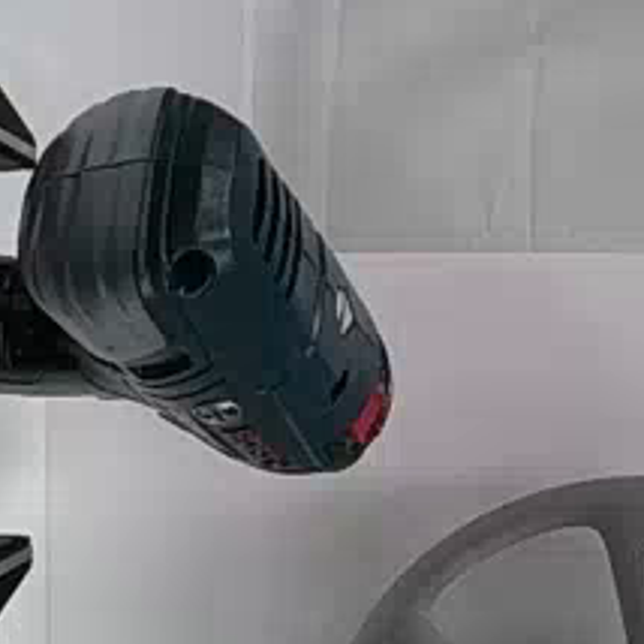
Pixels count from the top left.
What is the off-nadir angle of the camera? about 5 deg
